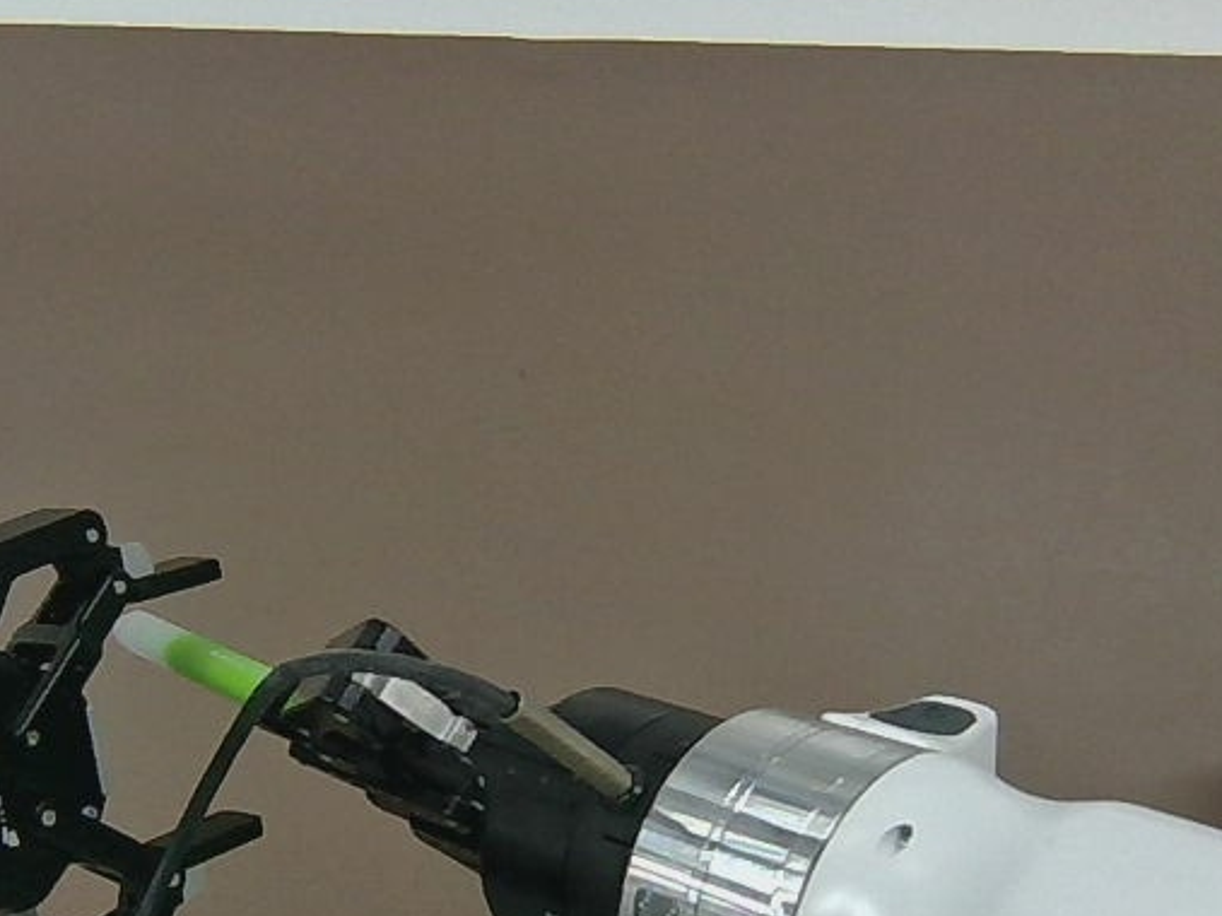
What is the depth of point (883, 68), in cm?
93.2
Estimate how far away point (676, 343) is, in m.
0.918
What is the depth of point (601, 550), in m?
0.894
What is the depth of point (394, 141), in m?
0.931
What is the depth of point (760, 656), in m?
0.886
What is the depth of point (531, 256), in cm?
92.4
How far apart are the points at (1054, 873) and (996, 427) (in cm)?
62.7
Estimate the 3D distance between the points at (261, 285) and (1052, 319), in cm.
44.1
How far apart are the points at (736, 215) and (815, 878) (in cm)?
65.0
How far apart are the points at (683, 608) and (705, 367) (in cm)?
13.7
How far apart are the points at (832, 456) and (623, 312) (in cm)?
14.2
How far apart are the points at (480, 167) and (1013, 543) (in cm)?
36.2
